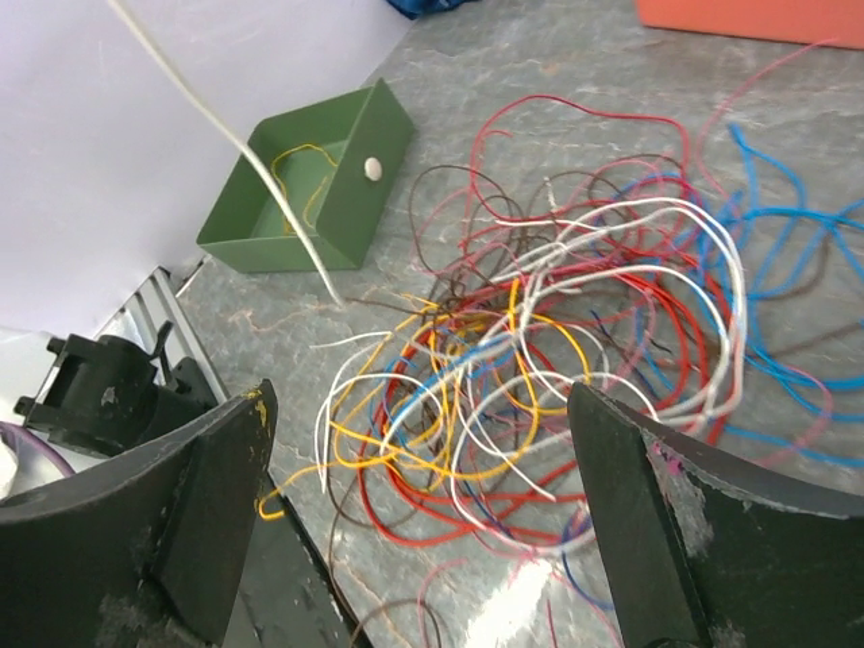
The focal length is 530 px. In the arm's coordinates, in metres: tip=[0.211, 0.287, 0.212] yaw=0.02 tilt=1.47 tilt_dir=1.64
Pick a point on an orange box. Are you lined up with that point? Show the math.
Orange box: pixel (799, 20)
Going straight down, the gripper lands at: (597, 534)
Gap right in the image ≈ 0.204 m
Gap up in the image ≈ 0.302 m
Image right, in the arm's axes = (cos(yaw), sin(yaw)) = (cos(0.02), sin(0.02)) = (1.000, 0.020)
Image up, in the arm's axes = (-sin(yaw), cos(yaw)) = (-0.020, 1.000)
Move = gap right × image right + gap up × image up = 0.204 × (1.000, 0.020) + 0.302 × (-0.020, 1.000) = (0.198, 0.306) m
New position = tip + move = (0.211, 0.287) + (0.198, 0.306) = (0.409, 0.593) m
Distance to move = √(0.198² + 0.306²) = 0.364 m
Lined up (within 0.02 m)? 0.364 ≥ 0.02, so no
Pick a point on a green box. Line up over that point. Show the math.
Green box: pixel (361, 124)
Going straight down, the gripper lands at: (597, 534)
Gap right in the image ≈ -0.132 m
Gap up in the image ≈ 0.365 m
Image right, in the arm's axes = (cos(yaw), sin(yaw)) = (cos(0.02), sin(0.02)) = (1.000, 0.020)
Image up, in the arm's axes = (-sin(yaw), cos(yaw)) = (-0.020, 1.000)
Move = gap right × image right + gap up × image up = -0.132 × (1.000, 0.020) + 0.365 × (-0.020, 1.000) = (-0.139, 0.362) m
New position = tip + move = (0.211, 0.287) + (-0.139, 0.362) = (0.072, 0.649) m
Distance to move = √((-0.139)² + 0.362²) = 0.388 m
Lined up to begin with (within 0.02 m)? 0.388 ≥ 0.02, so no
